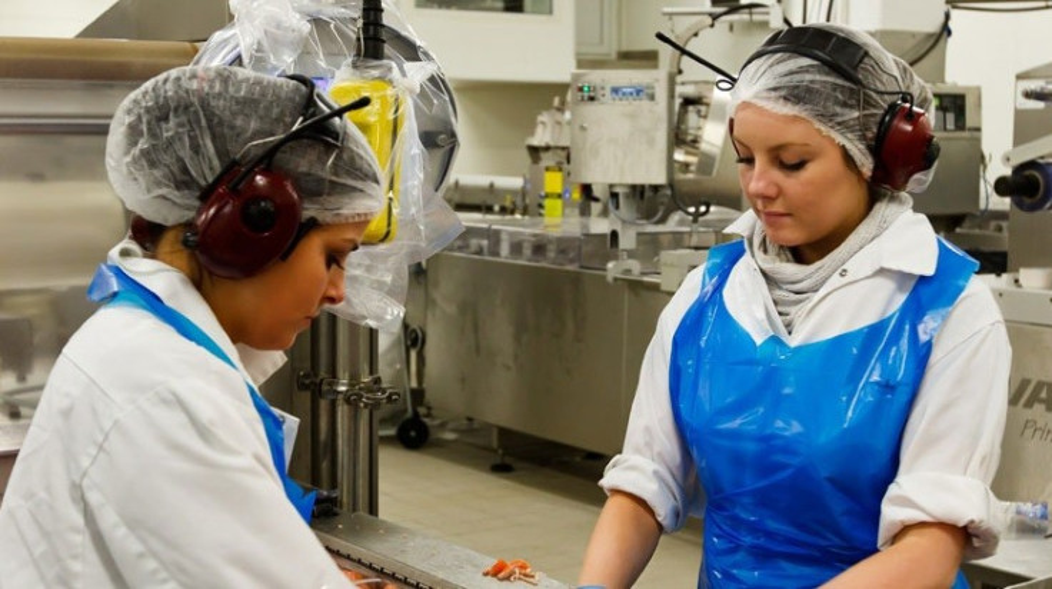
Question: Measure the yellow machine part at (380, 142) for me, longest side. Tell me briefly.
Answer: 0.22 meters or so.

Question: Work out how far the coat sleeve at (955, 431) is from the camera's viewpoint. Tell me briefly.
Answer: It's roughly 2.67 meters from the lens.

Question: How far back from the lens is the white neck scarf? Tell me briefly.
Answer: Approximately 2.85 meters.

